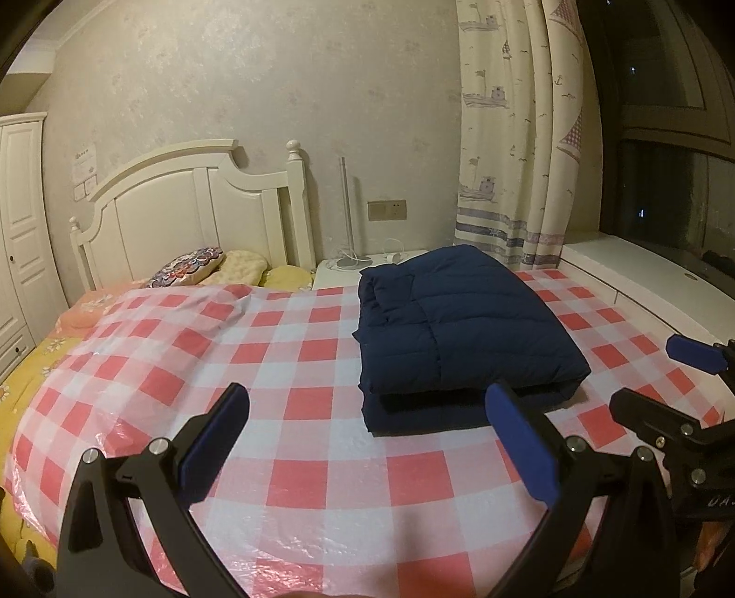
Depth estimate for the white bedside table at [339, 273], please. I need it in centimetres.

111.0

